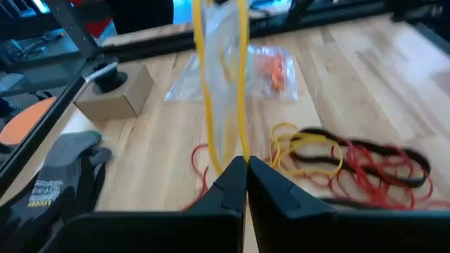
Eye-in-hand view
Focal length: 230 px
> How much space is there between your fingertips and the small cardboard box at (116, 105)? Round it.
approx. 14 inches
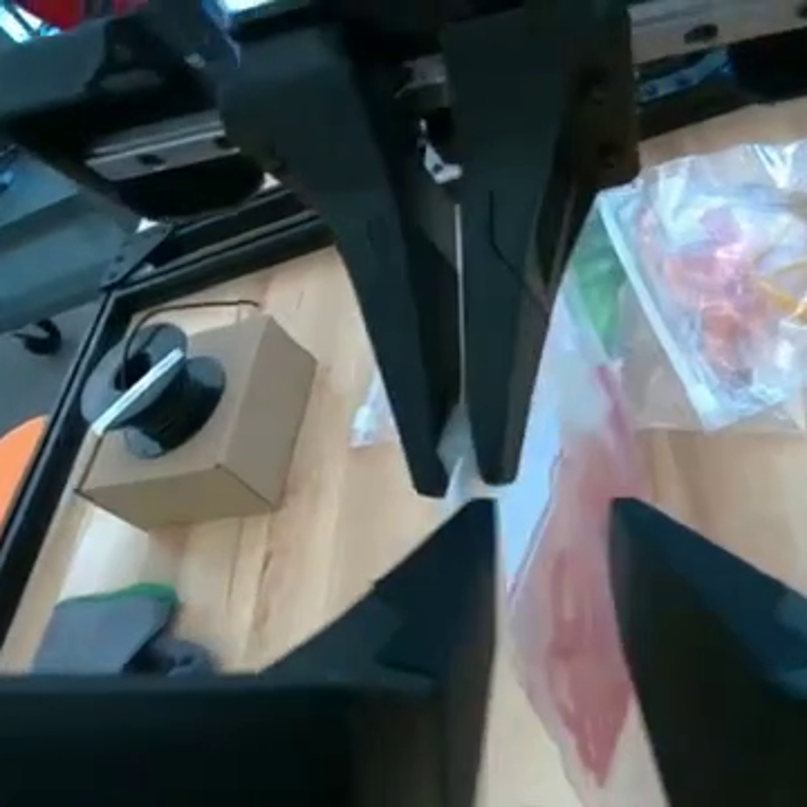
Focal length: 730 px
> How much space is there between your fingertips and the cardboard box at (216, 480)? Round it.
approx. 12 inches
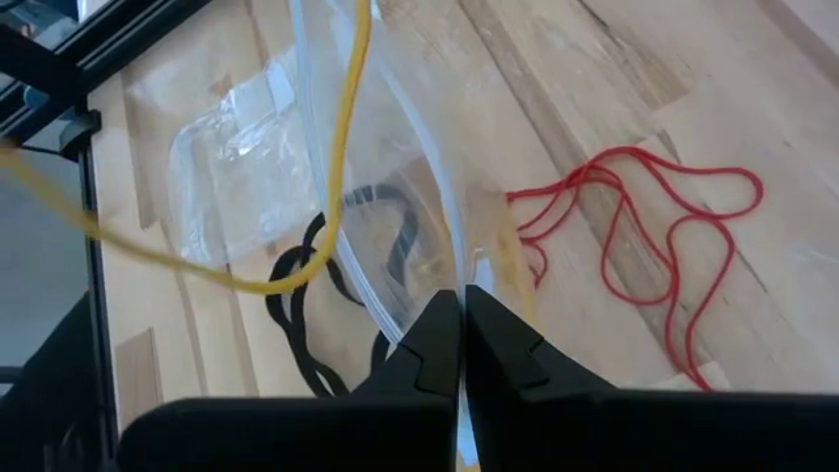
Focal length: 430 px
> How much space is there between your fingertips and the yellow strip at (133, 249)? Round it.
approx. 15 inches
